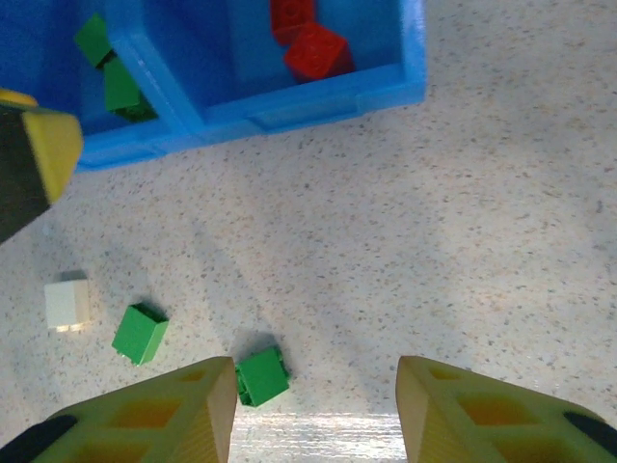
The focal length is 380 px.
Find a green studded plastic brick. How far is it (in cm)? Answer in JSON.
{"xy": [142, 327], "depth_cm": 29.9}
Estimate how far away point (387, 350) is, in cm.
26.5
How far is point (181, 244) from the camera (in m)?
0.310
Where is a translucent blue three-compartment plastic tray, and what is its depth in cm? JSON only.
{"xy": [204, 58], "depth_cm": 25.6}
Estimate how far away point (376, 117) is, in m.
0.274
